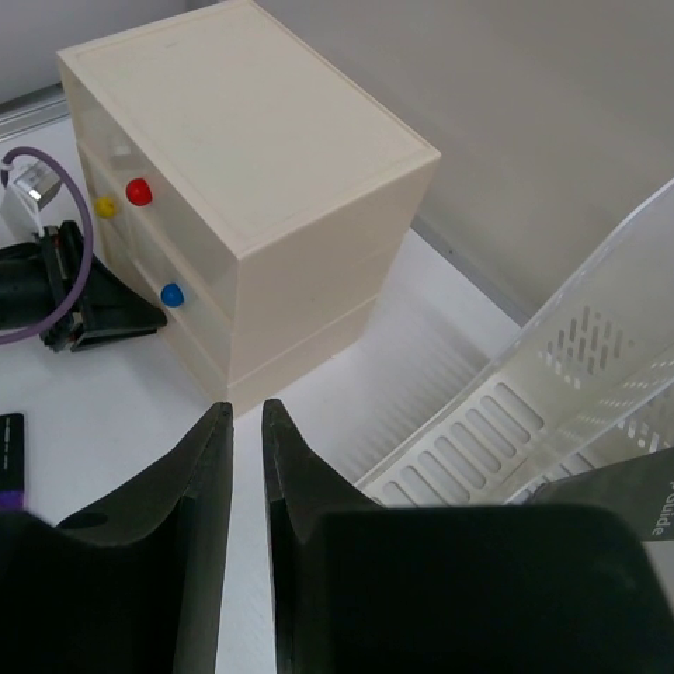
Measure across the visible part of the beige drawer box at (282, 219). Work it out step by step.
Real size: about 31.0 cm
Edge pixels: (137, 29), (363, 325)
Apparent size = sqrt((363 - 137)^2 + (325 - 29)^2) = 372 px
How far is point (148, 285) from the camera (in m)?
0.50
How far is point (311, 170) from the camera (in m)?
0.35
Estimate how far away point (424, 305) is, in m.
0.61
